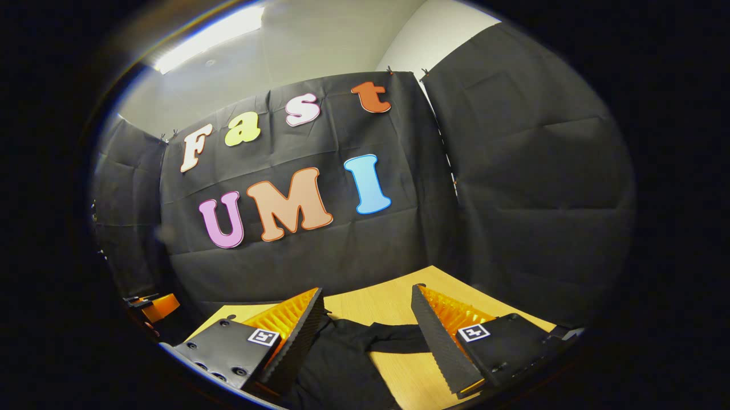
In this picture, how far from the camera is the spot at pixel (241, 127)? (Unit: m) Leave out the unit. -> 0.749
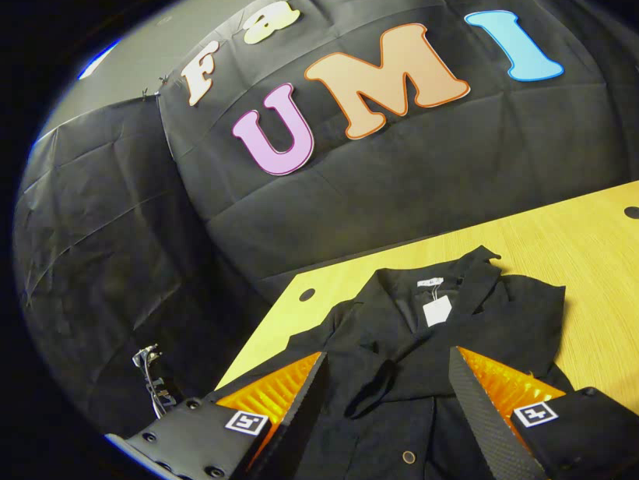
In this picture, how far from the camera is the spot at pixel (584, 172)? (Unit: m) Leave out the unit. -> 0.359
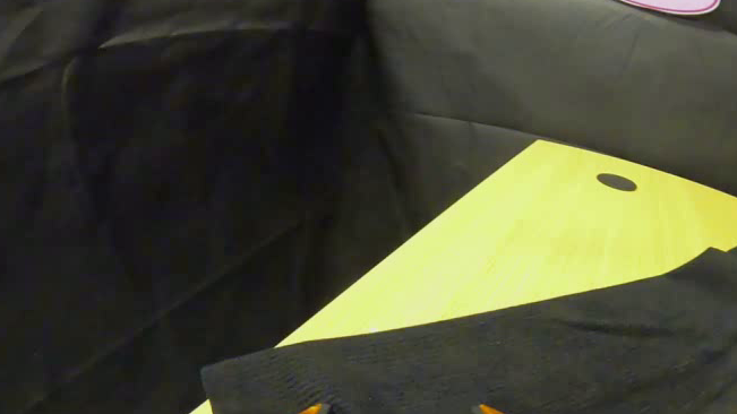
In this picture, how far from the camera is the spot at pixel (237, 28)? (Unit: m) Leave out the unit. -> 0.391
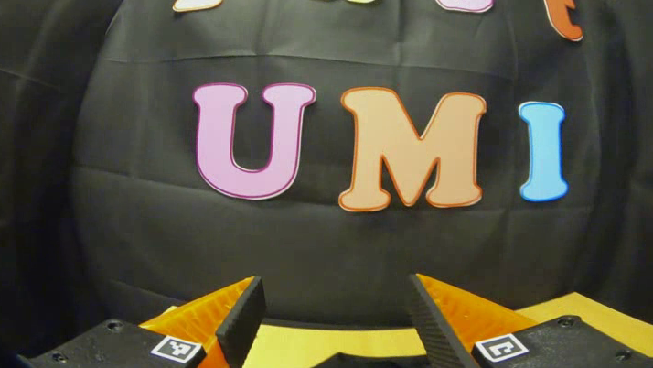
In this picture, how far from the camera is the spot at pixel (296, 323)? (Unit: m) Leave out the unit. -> 0.610
